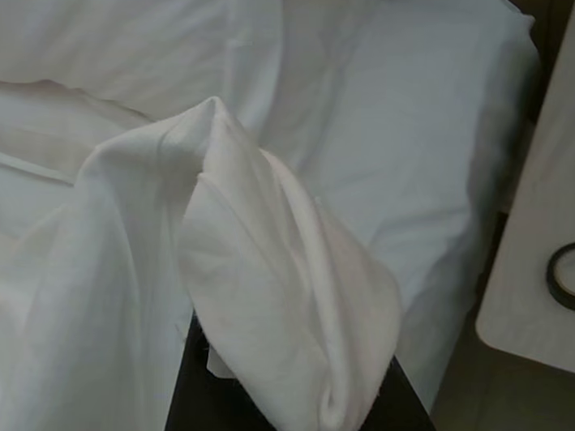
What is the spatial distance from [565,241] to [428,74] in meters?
0.196

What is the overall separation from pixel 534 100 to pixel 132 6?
0.418m

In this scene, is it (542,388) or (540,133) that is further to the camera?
(542,388)

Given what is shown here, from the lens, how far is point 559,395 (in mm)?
892

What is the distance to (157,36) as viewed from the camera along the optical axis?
450 mm

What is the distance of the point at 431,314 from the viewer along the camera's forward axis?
48.0 centimetres

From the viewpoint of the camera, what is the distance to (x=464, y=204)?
1.612 feet

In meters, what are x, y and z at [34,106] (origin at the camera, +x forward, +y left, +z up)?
(0.609, 0.304, 0.131)

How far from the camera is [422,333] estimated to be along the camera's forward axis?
0.475m

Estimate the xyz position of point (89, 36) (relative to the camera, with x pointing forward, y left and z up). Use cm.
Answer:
(47.7, 18.3, 16.5)

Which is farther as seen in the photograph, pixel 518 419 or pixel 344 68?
pixel 518 419

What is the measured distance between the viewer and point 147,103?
0.483 meters

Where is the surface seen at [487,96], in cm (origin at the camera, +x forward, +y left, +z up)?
(52.4, -18.7, 11.2)

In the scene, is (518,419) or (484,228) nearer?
(484,228)

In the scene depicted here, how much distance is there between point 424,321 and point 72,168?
0.419 meters

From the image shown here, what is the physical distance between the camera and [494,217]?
0.528m

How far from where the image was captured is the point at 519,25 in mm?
564

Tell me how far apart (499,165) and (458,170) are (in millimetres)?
64

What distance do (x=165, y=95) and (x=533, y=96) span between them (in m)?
0.383

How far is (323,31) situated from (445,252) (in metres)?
0.238

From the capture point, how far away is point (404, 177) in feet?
1.611
